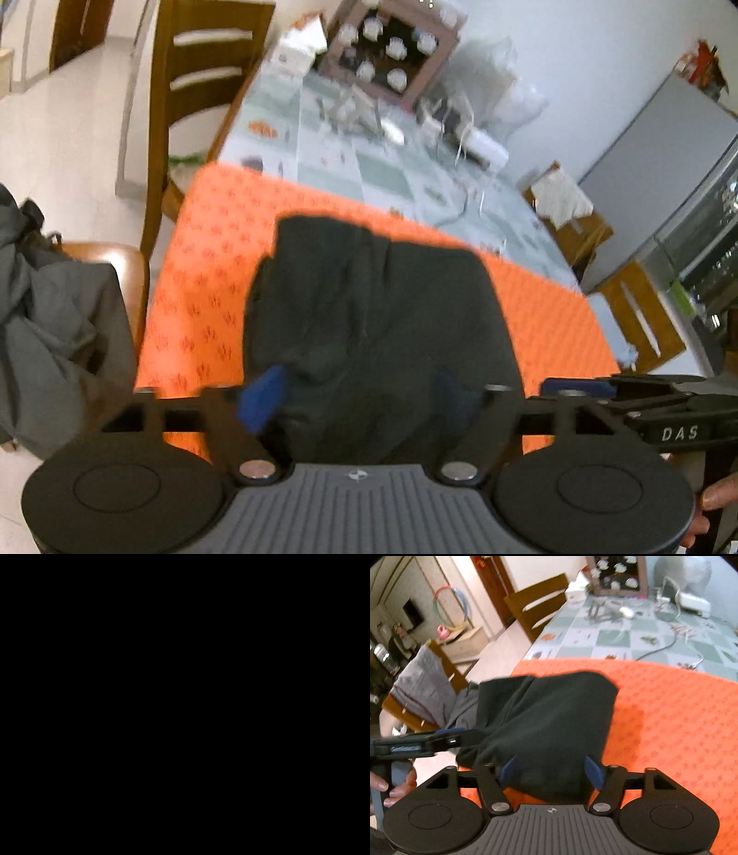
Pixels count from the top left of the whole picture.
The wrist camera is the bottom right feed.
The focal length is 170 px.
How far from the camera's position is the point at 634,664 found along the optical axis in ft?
1.16

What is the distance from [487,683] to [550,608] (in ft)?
2.62

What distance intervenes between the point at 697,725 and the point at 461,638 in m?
2.98

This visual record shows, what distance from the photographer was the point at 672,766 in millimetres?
212

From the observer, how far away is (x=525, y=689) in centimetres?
26.2

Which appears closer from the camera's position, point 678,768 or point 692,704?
point 678,768

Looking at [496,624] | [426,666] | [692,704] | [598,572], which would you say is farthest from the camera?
[496,624]

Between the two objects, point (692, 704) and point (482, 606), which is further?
point (482, 606)

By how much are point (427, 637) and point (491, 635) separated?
1876 mm

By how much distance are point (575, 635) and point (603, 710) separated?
36.5 cm

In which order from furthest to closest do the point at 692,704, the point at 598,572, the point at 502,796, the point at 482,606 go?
1. the point at 482,606
2. the point at 598,572
3. the point at 692,704
4. the point at 502,796

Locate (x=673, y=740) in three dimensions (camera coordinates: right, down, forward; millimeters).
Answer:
(203, 40, 234)

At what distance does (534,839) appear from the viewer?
4.2 centimetres

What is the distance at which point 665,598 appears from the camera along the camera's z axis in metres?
0.49

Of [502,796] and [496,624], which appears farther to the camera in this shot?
[496,624]

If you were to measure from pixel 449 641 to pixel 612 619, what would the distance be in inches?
114.29

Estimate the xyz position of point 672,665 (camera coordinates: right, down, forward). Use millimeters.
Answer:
(288, -120, 323)

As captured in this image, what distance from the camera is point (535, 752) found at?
18.2 cm

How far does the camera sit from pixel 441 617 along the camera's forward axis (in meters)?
2.27

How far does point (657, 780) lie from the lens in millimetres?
73

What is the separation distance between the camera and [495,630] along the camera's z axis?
2.47m

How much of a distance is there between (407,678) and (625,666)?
854 millimetres

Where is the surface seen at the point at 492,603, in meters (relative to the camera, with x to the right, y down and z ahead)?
(-0.982, -1.872, 2.276)
